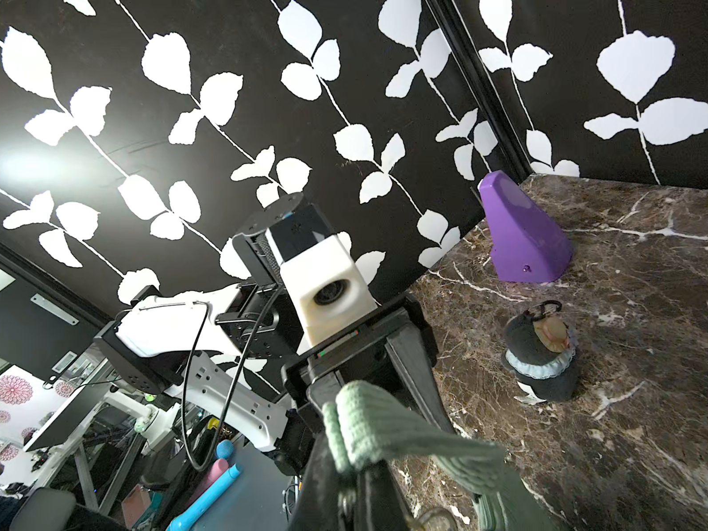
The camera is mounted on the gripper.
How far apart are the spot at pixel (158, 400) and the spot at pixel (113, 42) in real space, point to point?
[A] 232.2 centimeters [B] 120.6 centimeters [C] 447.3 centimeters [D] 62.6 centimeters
D
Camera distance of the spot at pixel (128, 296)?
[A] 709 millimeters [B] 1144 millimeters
A
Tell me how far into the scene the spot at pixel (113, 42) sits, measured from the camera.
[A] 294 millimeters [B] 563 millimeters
B
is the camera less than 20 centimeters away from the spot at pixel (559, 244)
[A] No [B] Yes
A
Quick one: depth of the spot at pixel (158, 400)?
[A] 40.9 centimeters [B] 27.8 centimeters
A
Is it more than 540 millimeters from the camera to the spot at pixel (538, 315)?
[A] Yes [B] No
B
